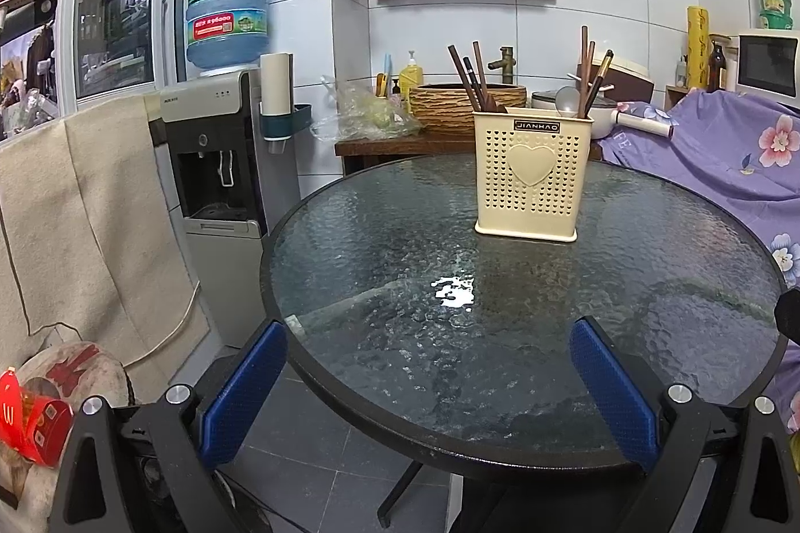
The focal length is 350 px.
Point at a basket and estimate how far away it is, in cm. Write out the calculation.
Location: (530, 154)
Edges: (477, 167), (584, 179)
Span in pixels = sqrt((584 - 477)^2 + (179 - 167)^2) = 108 px
Actual span: about 13.0 cm
Distance from the camera = focal length * actual span / span in pixels = 350 * 13.0 / 108 = 42.1 cm
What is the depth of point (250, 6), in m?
0.766
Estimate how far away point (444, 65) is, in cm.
132.5
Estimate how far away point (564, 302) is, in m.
0.318
